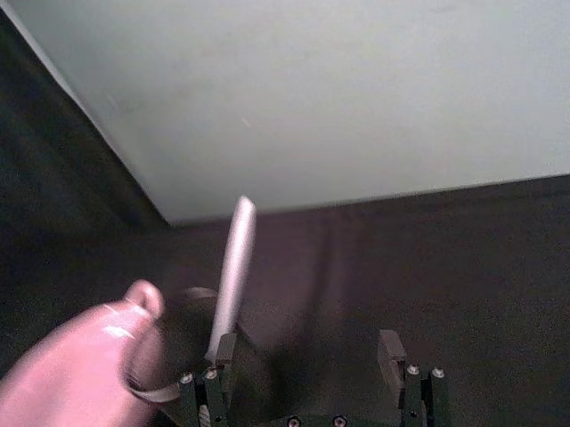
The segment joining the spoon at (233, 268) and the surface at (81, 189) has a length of 83.5 centimetres.
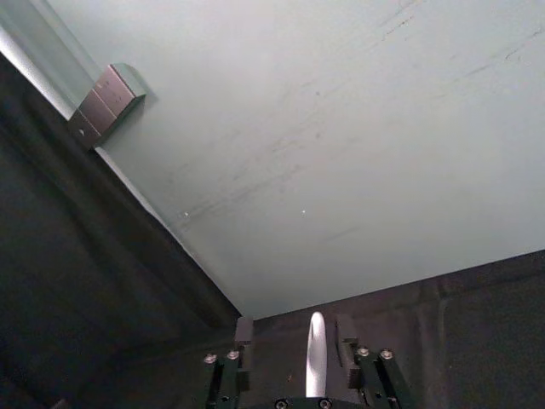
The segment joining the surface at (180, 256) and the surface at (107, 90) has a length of 46.1 centimetres.
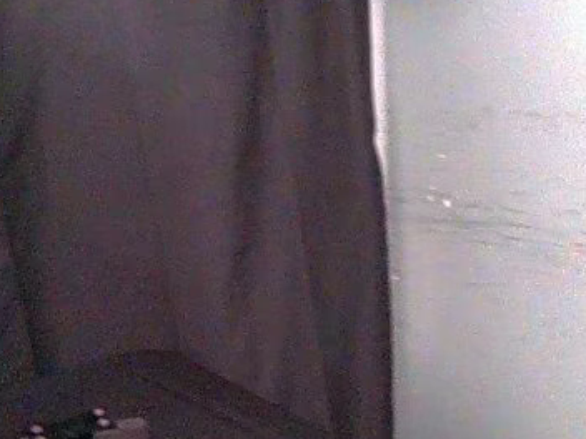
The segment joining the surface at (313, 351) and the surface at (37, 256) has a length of 38.9 centimetres.
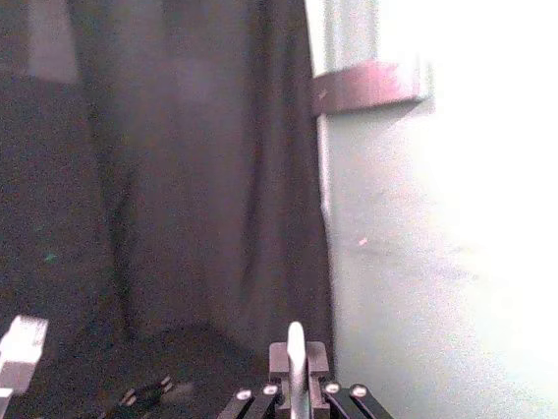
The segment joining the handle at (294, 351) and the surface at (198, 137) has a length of 70.0 centimetres.
